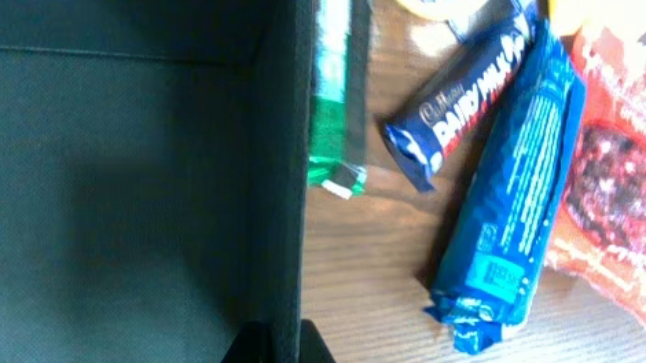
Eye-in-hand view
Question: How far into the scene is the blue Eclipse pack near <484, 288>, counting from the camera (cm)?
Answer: Its depth is about 19.6cm.

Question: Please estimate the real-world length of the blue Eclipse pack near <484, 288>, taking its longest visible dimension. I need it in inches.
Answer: Maybe 6.4in.

